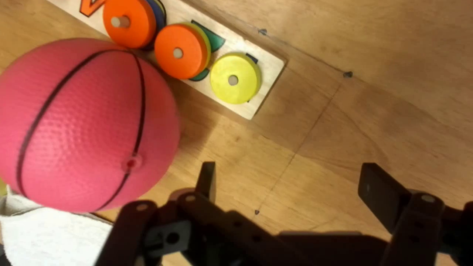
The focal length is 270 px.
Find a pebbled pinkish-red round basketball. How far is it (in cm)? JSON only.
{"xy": [88, 126], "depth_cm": 14.0}
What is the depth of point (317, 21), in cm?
18.4
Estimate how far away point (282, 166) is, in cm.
23.9
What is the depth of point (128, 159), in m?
0.156
